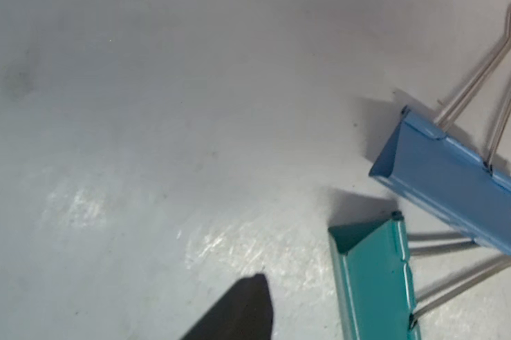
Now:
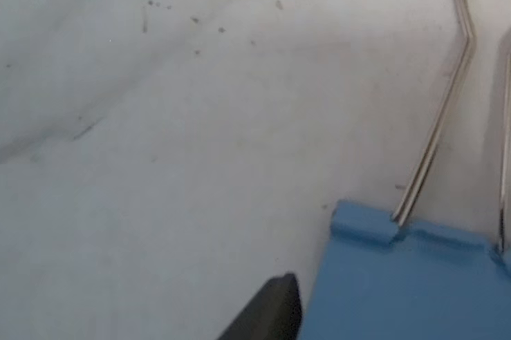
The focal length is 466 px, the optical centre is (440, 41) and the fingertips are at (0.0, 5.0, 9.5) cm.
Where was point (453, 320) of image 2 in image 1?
[459, 183]
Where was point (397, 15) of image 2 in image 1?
[482, 6]
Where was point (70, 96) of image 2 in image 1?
out of view
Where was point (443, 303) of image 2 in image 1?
[456, 173]
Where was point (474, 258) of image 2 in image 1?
[473, 159]
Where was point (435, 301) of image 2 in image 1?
[452, 170]
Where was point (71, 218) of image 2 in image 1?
[234, 19]
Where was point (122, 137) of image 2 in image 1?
out of view
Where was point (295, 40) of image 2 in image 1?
out of view
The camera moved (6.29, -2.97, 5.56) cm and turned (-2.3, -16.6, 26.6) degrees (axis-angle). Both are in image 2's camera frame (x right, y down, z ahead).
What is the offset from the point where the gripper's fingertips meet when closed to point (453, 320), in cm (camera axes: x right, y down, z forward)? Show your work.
Same point in image 1: (459, 183)
Lens distortion: small
With the camera's turn undone = (459, 183) rotated by (2.3, 16.6, -26.6) degrees = (657, 116)
Disparity in x = 657 - 453 = 204 px
Pixels from centre = 657 - 440 = 217 px
Depth = (focal length · move right - pixels from centre · move ahead) / disparity = (466 · 6.29 - 217 · 5.56) / 204 = (2931.14 - 1206.52) / 204 = 1724.62 / 204 = 8.5 cm
Right of the camera ≈ 0.2 cm
Down from the camera ≈ 4.7 cm
From the fingertips = (right, down, depth) - fingertips = (0.2, 4.7, 8.5) - (0.0, 5.0, 9.5) = (0.2, -0.3, -1.0) cm
If I closed now, would that point be between the fingertips? yes
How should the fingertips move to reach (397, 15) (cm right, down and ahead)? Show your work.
Same point in image 1: (482, 6)
Lens distortion: small
With the camera's turn undone = (482, 6) rotated by (2.3, 16.6, -26.6) degrees = (594, -64)
Disparity in x = 594 - 397 = 197 px
Pixels from centre = 594 - 440 = 154 px
Depth = (focal length · move right - pixels from centre · move ahead) / disparity = (466 · 6.29 - 154 · 5.56) / 197 = (2931.14 - 856.24) / 197 = 2074.9 / 197 = 10.5 cm
Right of the camera = (x - centre x) · depth / focal length = (397 - 440) · 10.5 / 466 = -1.0 cm
Down from the camera = (y - centre y) · depth / focal length = (15 - 41) · 10.5 / 466 = -0.6 cm
From the fingertips = (right, down, depth) - fingertips = (-1.0, -0.6, 10.5) - (0.0, 5.0, 9.5) = (-1.0, -5.6, 1.0) cm
If I closed now, would that point be between the fingertips? no
